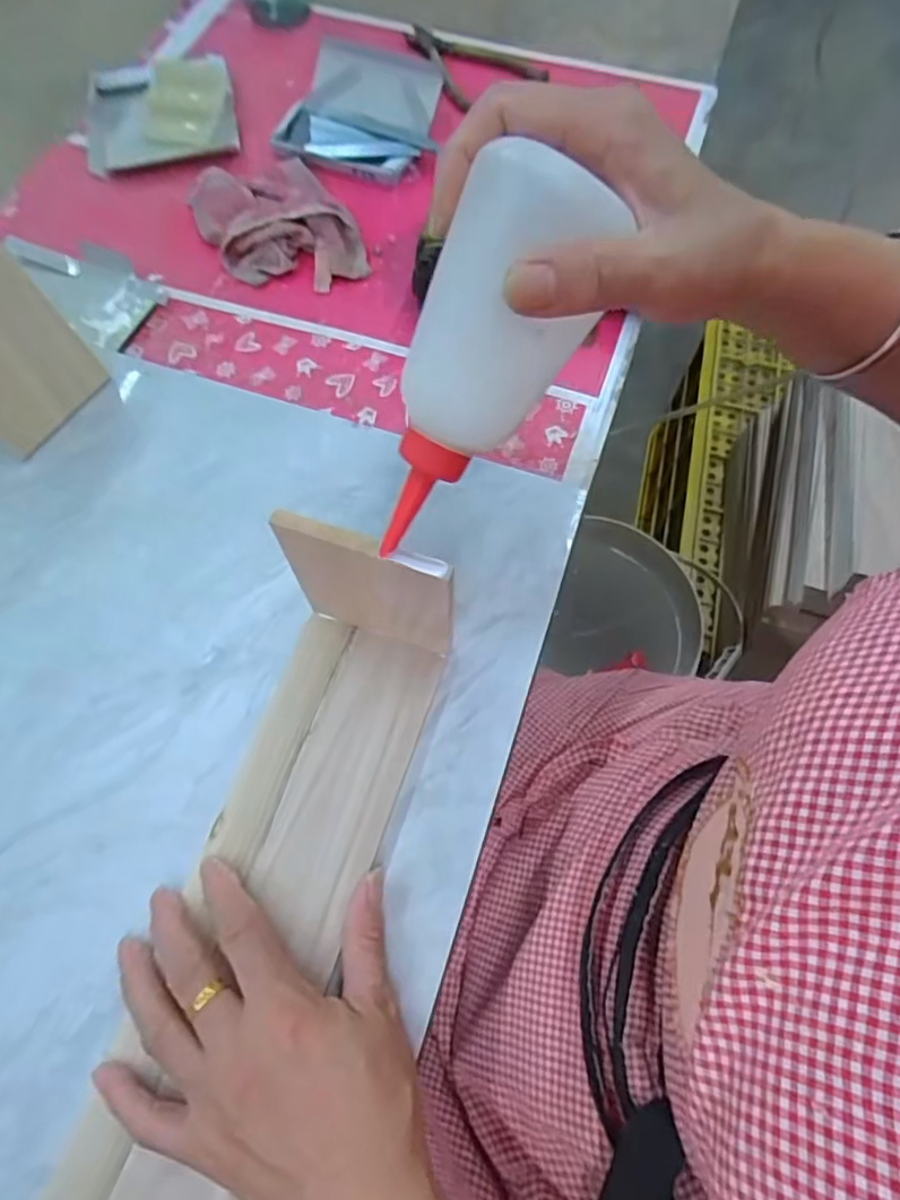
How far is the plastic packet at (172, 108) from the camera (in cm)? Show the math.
Opposite edges: (86, 125), (234, 99)
Real size ~ 14.1 cm
Size in pixels = sqrt((234 - 86)**2 + (125 - 99)**2) = 150 px
Focal length ~ 650 px
Distance = focal length * real size / size in pixels = 650 * 14.1 / 150 = 61.1 cm
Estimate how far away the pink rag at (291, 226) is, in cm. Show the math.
Opposite edges: (196, 226), (358, 226)
Real size ~ 13.7 cm
Size in pixels = 358 - 196 = 162 px
Distance = focal length * real size / size in pixels = 650 * 13.7 / 162 = 55.0 cm
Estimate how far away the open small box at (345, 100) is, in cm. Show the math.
Opposite edges: (289, 110), (435, 149)
Real size ~ 13.8 cm
Size in pixels = sqrt((435 - 289)**2 + (149 - 110)**2) = 151 px
Distance = focal length * real size / size in pixels = 650 * 13.8 / 151 = 59.4 cm
